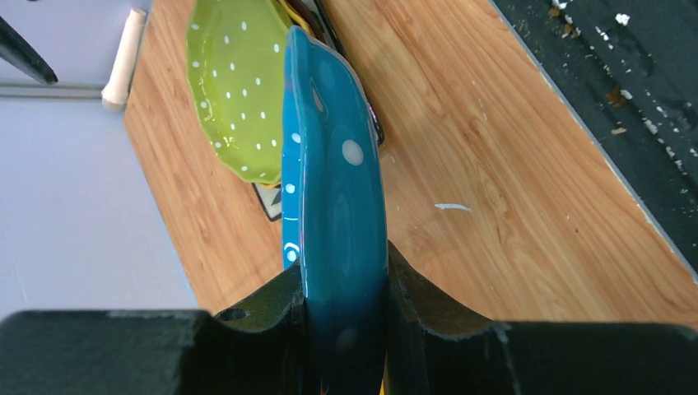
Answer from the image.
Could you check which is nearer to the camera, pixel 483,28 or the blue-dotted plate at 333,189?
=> The closer one is the blue-dotted plate at 333,189.
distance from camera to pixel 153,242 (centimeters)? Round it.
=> Its depth is about 72 centimeters.
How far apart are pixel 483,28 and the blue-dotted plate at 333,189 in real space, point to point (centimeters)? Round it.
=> I'd say 23 centimeters.
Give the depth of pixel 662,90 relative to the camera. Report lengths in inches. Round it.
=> The camera is 8 inches from pixel 662,90.
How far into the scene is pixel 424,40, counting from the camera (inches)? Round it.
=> About 11 inches from the camera.
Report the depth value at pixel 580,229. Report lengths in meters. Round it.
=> The camera is 0.24 meters from pixel 580,229.
